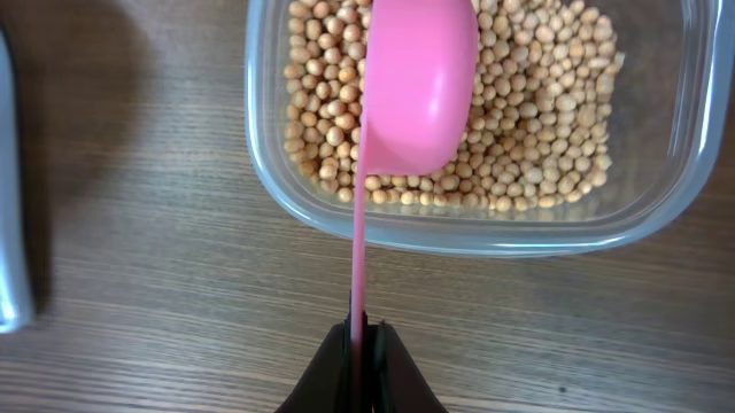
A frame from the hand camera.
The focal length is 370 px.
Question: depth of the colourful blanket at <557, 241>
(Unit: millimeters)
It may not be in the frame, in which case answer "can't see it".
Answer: can't see it

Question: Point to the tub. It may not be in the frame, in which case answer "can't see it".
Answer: <264, 172>

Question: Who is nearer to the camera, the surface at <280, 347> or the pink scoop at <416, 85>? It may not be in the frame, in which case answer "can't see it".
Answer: Looking at the surface at <280, 347> and the pink scoop at <416, 85>, what sits nearer the lens is the pink scoop at <416, 85>.

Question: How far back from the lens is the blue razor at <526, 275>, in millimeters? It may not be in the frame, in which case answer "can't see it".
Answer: can't see it

